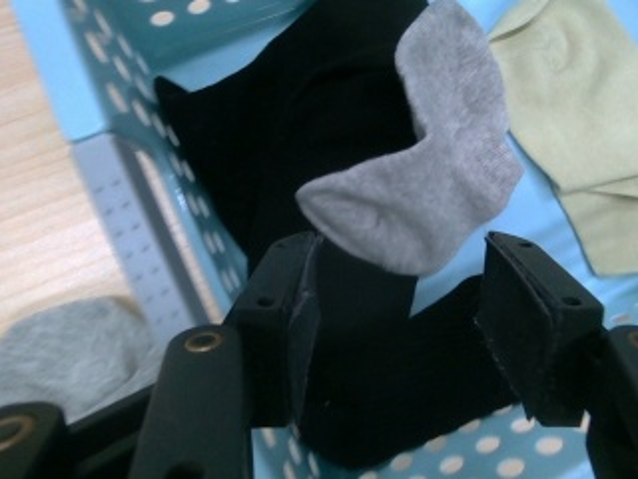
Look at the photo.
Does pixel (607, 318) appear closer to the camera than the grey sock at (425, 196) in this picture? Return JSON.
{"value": false}
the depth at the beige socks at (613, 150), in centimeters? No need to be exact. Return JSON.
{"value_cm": 20}
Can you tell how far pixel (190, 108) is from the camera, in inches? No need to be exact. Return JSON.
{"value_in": 6}
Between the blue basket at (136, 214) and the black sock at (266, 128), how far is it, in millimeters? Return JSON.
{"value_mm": 76}
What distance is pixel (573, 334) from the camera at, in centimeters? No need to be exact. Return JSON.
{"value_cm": 7}
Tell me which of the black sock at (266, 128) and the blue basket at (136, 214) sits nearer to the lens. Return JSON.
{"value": "blue basket"}
